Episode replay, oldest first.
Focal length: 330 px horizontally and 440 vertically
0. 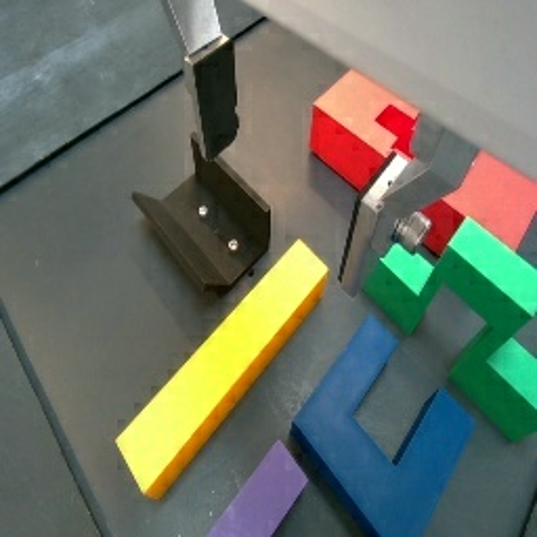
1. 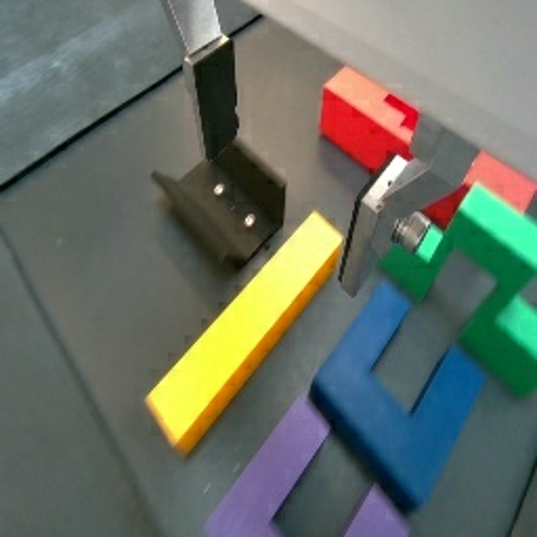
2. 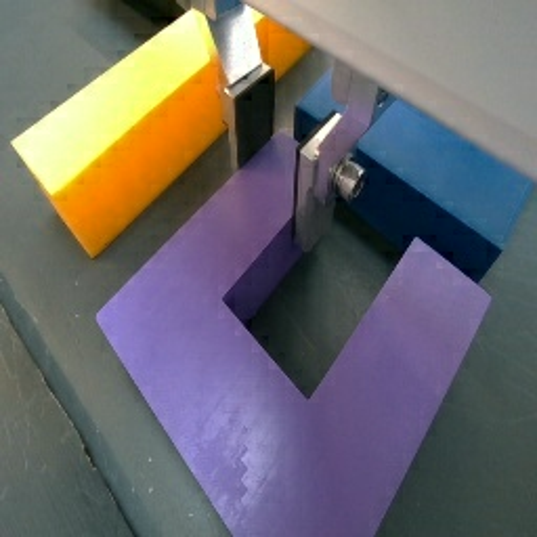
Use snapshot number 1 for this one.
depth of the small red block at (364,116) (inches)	14.6
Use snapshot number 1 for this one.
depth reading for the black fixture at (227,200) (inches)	14.8
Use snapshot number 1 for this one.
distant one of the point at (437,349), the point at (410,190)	point at (437,349)
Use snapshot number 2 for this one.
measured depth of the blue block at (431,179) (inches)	5.3
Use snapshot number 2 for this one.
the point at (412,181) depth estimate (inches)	5.3
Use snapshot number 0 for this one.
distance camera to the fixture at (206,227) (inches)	14.2
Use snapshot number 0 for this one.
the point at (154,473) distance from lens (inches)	8.9
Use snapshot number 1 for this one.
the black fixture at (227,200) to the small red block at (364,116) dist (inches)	6.7
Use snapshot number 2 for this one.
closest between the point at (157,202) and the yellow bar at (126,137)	yellow bar at (126,137)
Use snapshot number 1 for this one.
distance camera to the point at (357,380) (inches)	10.3
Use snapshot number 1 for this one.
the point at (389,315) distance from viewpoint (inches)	11.3
